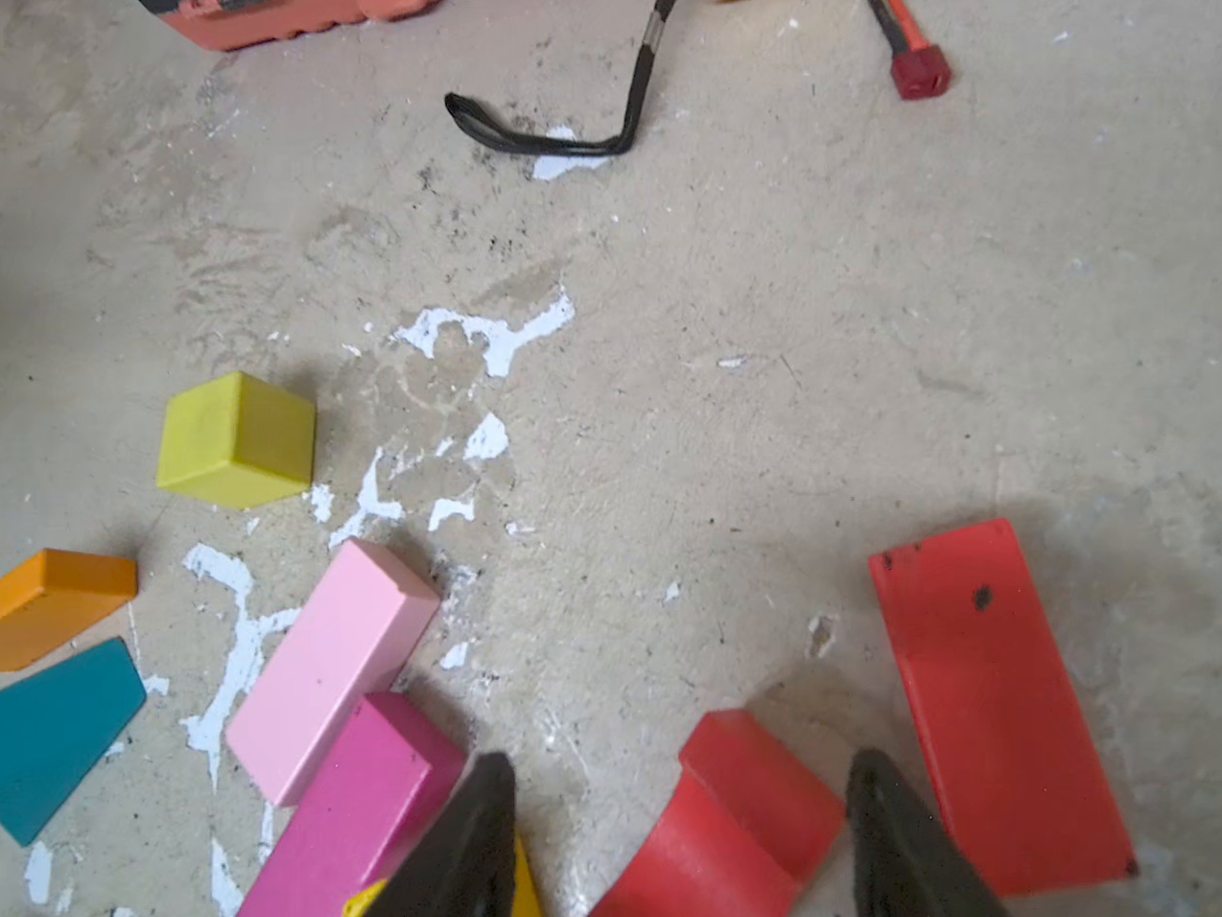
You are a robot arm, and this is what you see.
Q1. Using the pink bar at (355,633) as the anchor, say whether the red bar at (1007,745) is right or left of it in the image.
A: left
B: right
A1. B

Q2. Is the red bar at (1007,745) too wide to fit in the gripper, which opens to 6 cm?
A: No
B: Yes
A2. A

